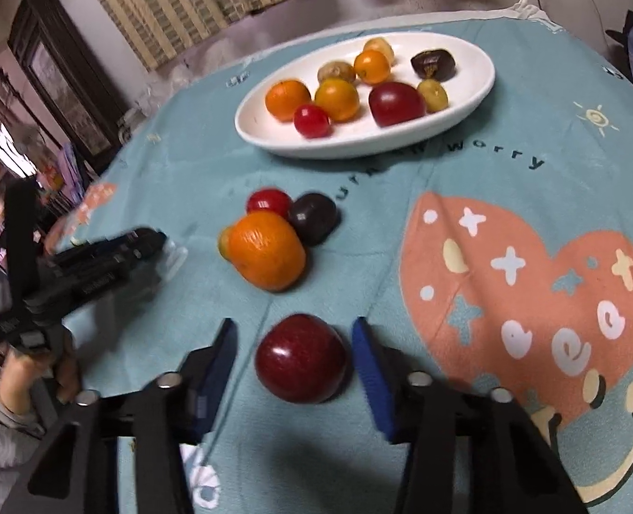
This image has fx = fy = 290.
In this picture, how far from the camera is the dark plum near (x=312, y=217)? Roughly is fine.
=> Somewhere near 0.16 m.
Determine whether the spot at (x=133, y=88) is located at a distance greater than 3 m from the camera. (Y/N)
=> N
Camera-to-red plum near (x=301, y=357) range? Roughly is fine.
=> 0.11 m or so.
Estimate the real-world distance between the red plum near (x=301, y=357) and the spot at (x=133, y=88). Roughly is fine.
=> I'd say 1.78 m.
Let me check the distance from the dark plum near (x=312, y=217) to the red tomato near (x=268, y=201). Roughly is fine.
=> Just about 0.03 m.
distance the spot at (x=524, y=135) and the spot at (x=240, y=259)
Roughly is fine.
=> Best guess: 0.21 m.
